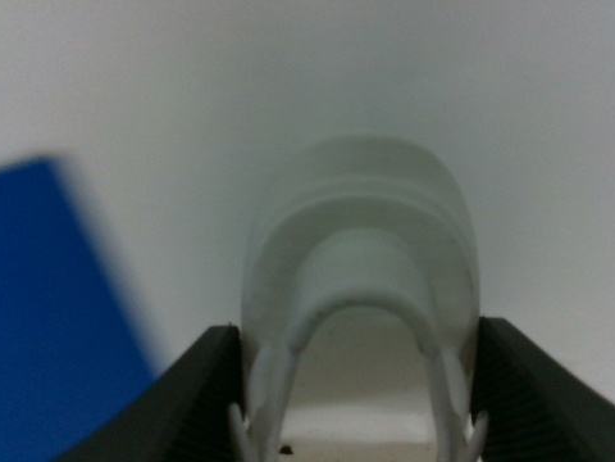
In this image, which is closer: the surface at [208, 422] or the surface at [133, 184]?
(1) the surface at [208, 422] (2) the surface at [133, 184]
1
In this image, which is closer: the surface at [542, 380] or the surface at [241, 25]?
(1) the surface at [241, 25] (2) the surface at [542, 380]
2
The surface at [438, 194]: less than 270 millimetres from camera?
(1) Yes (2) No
1
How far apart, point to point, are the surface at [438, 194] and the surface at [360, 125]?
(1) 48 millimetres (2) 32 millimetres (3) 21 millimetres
2
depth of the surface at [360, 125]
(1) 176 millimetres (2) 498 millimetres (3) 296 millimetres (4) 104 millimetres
1
